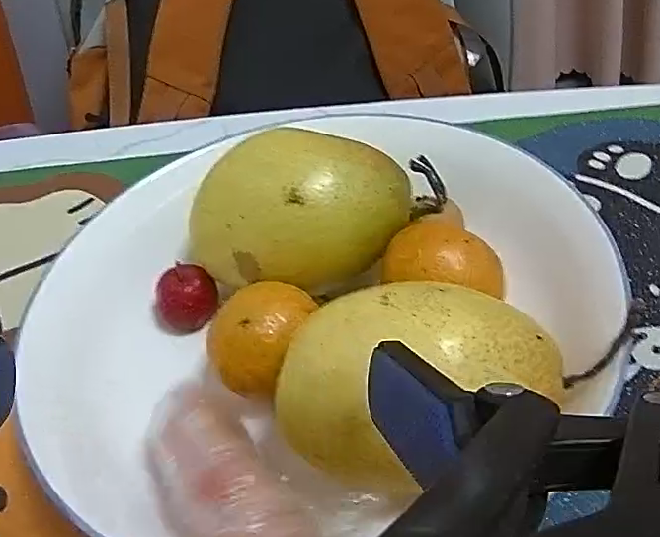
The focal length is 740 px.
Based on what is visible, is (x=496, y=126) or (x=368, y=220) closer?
(x=368, y=220)

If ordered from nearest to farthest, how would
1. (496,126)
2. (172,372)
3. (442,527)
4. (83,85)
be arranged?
1. (442,527)
2. (172,372)
3. (496,126)
4. (83,85)

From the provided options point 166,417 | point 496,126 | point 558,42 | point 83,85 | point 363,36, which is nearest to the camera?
point 166,417

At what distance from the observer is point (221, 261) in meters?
0.263

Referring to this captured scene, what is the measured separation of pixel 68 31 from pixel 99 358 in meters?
0.553

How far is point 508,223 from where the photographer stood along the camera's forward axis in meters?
0.271

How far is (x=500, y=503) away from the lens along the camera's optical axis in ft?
0.242

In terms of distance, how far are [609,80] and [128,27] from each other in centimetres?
124.4

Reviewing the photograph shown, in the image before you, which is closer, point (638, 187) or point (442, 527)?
point (442, 527)

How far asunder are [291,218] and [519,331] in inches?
3.49

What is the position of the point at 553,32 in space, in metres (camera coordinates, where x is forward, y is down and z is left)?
(1.469, -0.482, -0.493)

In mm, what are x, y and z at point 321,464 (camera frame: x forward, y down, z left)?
(205, 55, 1)

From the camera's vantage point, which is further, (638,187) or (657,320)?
(638,187)

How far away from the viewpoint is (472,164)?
286 millimetres

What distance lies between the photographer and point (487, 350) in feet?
0.627

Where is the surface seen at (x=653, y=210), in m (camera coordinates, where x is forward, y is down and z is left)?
(0.302, -0.021, -0.144)

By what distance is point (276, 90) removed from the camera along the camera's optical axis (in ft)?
1.882

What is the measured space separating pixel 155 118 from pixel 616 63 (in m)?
1.257

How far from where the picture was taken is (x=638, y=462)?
0.081 meters

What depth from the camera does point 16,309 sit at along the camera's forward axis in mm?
314

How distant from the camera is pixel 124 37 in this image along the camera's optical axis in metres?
0.602

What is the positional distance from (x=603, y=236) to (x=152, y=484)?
0.167m

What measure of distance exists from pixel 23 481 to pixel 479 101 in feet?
0.936
